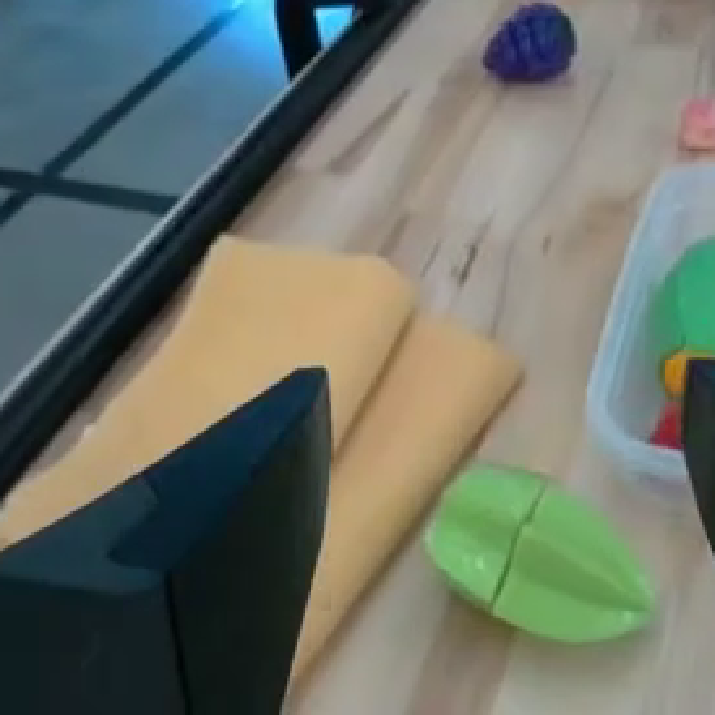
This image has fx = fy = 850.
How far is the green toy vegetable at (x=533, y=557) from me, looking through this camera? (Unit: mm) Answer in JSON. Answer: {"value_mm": 279}
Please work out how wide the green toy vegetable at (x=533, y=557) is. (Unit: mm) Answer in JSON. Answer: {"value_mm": 47}
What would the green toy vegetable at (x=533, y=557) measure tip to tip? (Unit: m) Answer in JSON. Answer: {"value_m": 0.077}
